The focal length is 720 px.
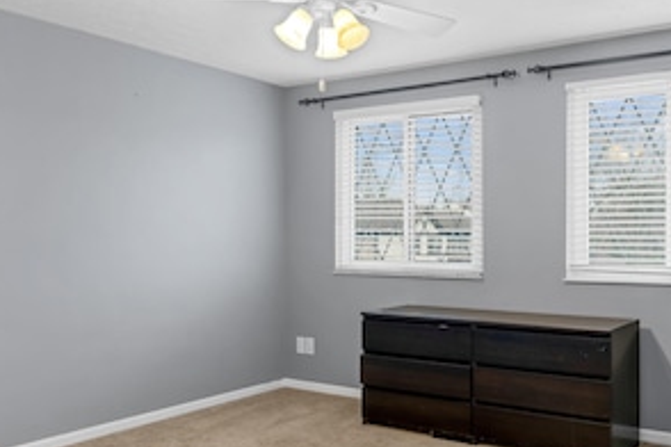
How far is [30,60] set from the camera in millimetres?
4324

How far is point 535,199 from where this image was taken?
442 centimetres

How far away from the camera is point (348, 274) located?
5402mm

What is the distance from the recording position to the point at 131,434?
4566 mm

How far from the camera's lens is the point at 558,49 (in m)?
4.37

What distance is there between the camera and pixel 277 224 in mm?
5781

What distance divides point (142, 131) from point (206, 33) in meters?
0.84

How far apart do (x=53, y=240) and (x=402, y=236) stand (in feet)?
7.32

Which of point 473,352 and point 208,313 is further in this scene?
point 208,313

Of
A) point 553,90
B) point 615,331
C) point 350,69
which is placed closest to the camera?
point 615,331

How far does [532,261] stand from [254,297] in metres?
2.19

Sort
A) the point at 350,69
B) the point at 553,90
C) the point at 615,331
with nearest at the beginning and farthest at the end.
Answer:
the point at 615,331 → the point at 553,90 → the point at 350,69

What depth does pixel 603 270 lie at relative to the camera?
4.16 m

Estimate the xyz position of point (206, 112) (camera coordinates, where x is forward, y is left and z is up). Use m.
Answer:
(5.27, 0.87, 0.78)

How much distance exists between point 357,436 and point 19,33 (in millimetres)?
2967

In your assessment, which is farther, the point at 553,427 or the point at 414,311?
the point at 414,311

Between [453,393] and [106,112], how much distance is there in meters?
2.72

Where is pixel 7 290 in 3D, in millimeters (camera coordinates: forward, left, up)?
(4196, 1735, -369)

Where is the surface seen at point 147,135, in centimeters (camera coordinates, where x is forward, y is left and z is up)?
(490, 118, 56)

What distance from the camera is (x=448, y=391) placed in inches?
165

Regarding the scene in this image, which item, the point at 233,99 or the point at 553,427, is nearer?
the point at 553,427

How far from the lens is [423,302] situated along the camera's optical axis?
4.98 metres

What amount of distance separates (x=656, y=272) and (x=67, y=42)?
12.1ft
